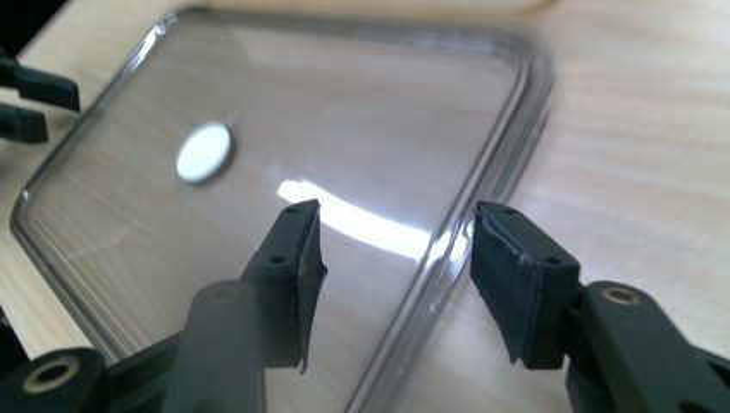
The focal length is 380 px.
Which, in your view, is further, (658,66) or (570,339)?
(658,66)

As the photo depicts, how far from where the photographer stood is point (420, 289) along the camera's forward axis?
0.128 m

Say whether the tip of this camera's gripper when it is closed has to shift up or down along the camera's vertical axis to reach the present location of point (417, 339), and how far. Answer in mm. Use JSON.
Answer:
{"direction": "down", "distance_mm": 37}

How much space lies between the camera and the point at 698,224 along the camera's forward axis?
0.347 ft

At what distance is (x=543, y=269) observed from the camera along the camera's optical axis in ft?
0.219

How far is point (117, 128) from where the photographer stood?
263 millimetres

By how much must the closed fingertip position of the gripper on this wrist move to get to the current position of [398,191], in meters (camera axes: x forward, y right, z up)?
(0.037, 0.005, 0.012)

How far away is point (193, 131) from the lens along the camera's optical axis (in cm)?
22.4

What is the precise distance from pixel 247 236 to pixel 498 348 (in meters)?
0.114

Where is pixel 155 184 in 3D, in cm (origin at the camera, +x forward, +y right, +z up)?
(21.7, -12.1, 1.2)

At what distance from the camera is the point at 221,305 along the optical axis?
0.064 m

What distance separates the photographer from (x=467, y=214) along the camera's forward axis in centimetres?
13.4

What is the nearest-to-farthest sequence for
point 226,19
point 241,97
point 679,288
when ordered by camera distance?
point 679,288
point 241,97
point 226,19

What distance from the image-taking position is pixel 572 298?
2.67 inches

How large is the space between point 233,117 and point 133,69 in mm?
146

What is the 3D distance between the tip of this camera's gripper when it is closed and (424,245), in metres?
0.027

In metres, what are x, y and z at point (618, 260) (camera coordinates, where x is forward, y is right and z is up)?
(0.109, 0.075, -0.016)

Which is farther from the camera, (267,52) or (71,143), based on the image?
(71,143)

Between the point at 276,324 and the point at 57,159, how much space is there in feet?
1.001

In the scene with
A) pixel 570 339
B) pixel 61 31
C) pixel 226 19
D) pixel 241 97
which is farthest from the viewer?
pixel 61 31

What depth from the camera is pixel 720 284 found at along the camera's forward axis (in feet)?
0.321

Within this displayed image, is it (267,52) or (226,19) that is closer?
(267,52)

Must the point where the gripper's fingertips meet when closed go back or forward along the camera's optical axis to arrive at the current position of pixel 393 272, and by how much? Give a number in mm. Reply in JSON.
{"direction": "forward", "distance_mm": 23}

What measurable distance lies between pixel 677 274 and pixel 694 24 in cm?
9.4

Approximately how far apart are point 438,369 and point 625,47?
13.5cm

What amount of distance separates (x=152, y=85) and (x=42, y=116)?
0.070m

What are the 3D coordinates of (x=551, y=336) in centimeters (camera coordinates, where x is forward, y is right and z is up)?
(7.0, 3.5, -2.5)
